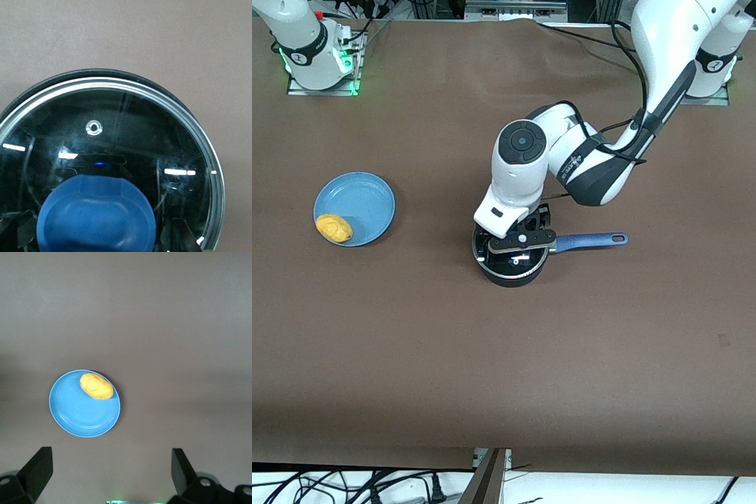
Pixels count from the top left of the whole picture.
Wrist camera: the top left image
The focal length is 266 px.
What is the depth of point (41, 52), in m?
0.255
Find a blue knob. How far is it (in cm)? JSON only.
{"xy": [95, 224], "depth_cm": 12.9}
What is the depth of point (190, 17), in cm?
25.7
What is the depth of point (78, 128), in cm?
16.7
